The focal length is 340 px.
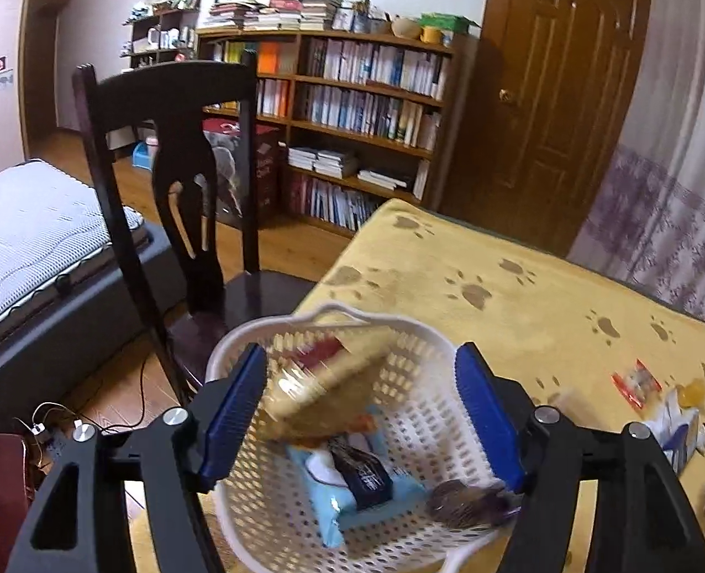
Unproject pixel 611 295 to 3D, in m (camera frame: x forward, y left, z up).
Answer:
(0.449, -0.433, -0.024)

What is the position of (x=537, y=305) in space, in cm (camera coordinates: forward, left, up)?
(40.0, -24.3, -2.9)

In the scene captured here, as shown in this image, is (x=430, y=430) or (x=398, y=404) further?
(x=398, y=404)

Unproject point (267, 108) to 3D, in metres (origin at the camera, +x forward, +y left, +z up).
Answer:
(1.753, 0.508, 1.037)

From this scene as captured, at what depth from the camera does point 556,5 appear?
982 mm

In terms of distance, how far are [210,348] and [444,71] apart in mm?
1464

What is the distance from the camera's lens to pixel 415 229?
474 millimetres

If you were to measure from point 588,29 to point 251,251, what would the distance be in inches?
71.33

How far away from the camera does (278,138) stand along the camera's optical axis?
5.666 feet

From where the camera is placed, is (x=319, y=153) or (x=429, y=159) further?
(x=319, y=153)

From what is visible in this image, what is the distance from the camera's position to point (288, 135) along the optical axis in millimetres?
1749

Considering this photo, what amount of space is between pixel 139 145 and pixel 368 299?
9.971 feet

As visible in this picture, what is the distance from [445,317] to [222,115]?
2.111 m

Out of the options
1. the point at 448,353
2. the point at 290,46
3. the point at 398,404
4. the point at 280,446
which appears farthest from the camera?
the point at 290,46

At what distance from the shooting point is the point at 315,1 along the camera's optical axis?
124.5 centimetres

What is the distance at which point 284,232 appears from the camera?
6.187 ft

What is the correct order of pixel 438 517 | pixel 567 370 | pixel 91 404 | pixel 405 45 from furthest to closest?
pixel 405 45
pixel 91 404
pixel 567 370
pixel 438 517

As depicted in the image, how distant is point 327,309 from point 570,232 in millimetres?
1828

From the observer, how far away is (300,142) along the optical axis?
72.21 inches

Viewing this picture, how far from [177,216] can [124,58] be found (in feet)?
10.551

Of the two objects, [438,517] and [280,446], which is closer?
[438,517]

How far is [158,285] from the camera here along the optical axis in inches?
44.95

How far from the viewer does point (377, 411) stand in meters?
0.256
